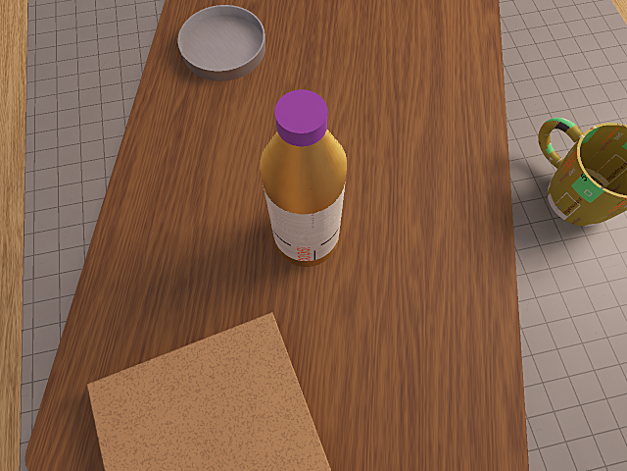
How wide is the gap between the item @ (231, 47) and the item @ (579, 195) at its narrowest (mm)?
290 millimetres
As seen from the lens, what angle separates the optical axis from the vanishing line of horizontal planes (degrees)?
67 deg
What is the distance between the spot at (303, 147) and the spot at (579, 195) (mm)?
263 millimetres
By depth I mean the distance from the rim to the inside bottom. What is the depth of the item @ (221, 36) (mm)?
12 millimetres
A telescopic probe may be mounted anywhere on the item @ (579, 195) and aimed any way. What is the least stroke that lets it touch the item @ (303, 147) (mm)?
198 millimetres
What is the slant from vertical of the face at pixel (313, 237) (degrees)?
0 deg
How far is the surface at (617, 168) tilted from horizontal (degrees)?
83 deg
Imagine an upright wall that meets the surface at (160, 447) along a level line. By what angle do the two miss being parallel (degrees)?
90 deg
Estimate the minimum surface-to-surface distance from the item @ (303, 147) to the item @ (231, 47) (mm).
168 millimetres
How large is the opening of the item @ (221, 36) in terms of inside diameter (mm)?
90 millimetres
